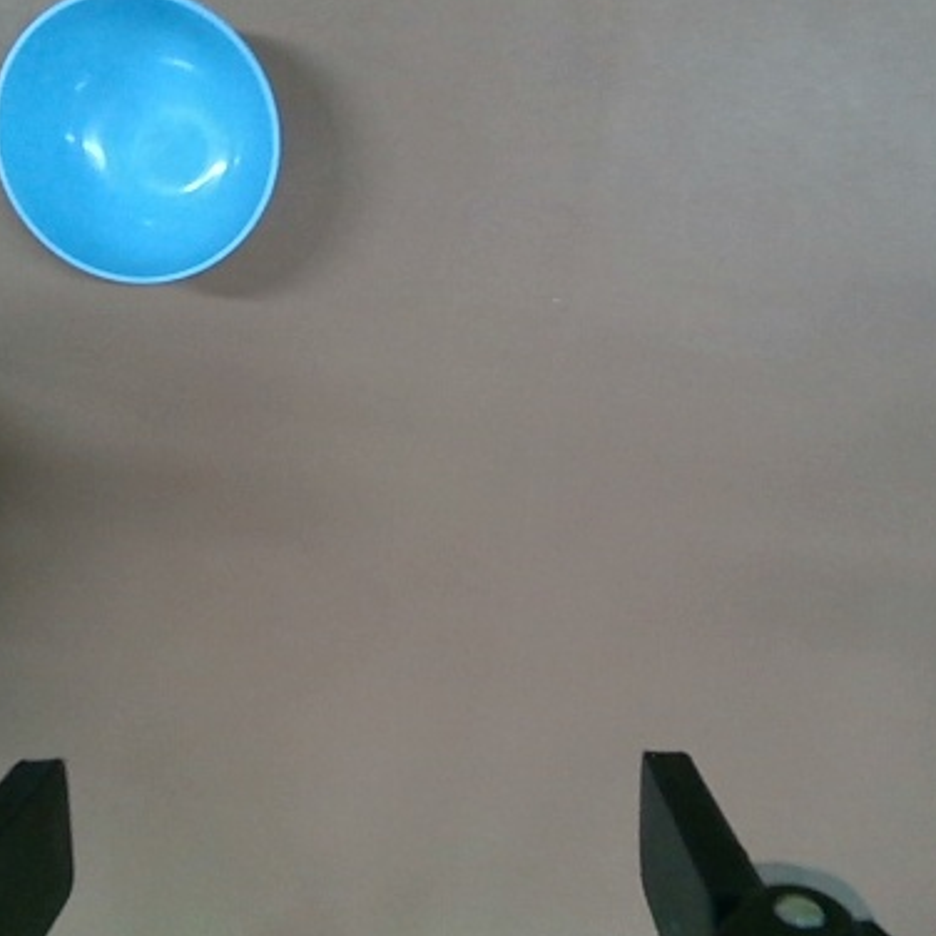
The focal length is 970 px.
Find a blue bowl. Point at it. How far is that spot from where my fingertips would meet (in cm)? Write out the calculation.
Where the fingertips would meet: pixel (360, 773), depth ≈ 16.4 cm
Blue bowl: pixel (133, 105), depth ≈ 48.7 cm
Ahead = object depth - fingertip depth = 48.7 - 16.4 = 32.3 cm
Right of the fingertips ≈ -13.5 cm
Down from the fingertips ≈ -21.6 cm
Straight-line distance = √(ahead² + right² + down²) = √(32.3² + (-13.5)² + (-21.6)²) = 41.1 cm
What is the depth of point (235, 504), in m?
0.55
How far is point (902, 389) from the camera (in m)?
0.53
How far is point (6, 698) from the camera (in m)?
0.57
